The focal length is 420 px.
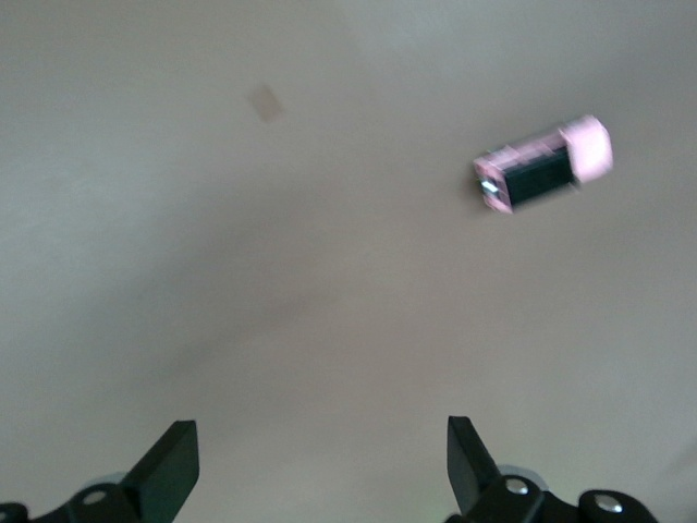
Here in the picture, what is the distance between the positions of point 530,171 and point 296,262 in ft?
0.828

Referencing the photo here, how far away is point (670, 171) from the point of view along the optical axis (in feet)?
1.473

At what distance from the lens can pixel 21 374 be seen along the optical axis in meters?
0.489

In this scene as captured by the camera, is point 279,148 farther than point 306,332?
No

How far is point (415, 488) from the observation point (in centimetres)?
59.7

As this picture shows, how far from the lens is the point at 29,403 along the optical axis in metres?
0.504

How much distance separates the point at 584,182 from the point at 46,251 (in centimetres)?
57.3

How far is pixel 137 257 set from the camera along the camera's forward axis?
0.447 meters

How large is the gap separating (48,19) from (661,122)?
1.930 feet

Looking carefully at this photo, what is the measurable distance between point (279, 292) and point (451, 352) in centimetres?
22.1

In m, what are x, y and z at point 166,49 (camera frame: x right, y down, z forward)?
(-0.168, -0.195, 0.378)

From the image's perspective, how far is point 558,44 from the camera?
1.301 ft

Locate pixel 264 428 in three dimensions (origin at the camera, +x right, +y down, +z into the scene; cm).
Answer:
(-11.3, 20.9, 54.1)

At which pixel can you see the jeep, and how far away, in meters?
(542, 165), 0.396 meters

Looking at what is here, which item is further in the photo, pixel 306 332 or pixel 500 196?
pixel 306 332

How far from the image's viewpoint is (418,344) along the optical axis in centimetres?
50.9

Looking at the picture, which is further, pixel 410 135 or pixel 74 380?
pixel 74 380

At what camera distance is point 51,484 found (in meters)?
0.552
